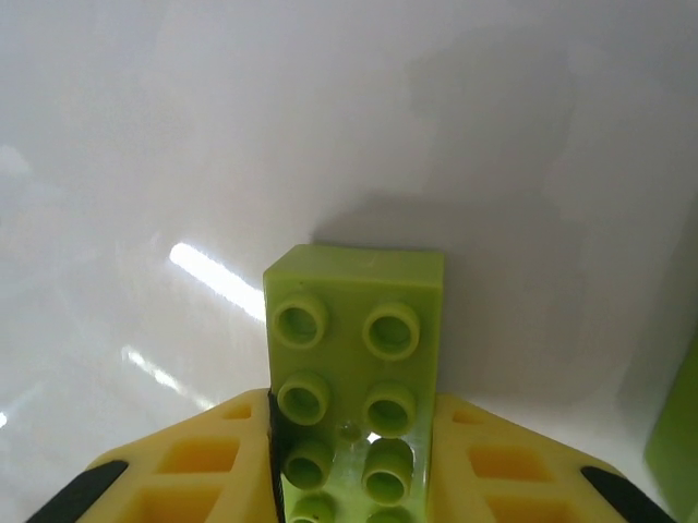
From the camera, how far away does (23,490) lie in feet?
0.54

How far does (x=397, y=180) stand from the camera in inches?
3.38

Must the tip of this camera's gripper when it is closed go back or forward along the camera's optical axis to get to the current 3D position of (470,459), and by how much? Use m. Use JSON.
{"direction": "back", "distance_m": 0.025}

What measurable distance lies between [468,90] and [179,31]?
0.193 ft

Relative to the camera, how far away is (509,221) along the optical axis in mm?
83

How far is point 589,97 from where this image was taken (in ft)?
0.24

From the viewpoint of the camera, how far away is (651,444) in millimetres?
91

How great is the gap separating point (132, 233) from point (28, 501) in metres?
0.14

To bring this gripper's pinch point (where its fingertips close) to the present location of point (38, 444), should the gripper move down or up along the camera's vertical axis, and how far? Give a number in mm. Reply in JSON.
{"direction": "down", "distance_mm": 32}

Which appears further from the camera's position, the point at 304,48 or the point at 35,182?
the point at 35,182

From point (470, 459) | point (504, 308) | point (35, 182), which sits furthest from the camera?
point (35, 182)

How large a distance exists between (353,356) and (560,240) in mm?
45

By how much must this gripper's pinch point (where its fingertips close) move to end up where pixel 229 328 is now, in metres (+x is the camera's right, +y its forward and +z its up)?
(-0.032, 0.016, 0.016)

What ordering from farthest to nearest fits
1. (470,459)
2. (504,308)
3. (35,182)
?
(35,182) > (504,308) > (470,459)

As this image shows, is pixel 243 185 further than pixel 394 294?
Yes

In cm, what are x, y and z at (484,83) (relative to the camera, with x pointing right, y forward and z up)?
(2.5, 7.6, 3.2)

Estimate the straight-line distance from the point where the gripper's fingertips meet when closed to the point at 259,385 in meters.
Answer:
0.03

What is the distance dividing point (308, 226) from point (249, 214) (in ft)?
0.05

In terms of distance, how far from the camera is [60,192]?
0.358 ft

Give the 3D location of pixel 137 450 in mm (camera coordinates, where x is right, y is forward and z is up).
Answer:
(-33, 67, -30)

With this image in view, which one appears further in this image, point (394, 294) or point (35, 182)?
point (35, 182)

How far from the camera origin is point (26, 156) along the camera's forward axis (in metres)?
0.11

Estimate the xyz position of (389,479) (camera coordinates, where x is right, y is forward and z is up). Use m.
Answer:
(0.008, 0.082, -0.042)

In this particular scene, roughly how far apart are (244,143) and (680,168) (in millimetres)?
81

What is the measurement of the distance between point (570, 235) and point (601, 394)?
0.04 meters

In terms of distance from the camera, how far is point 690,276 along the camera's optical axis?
0.256 feet

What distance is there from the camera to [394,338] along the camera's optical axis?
0.243 feet
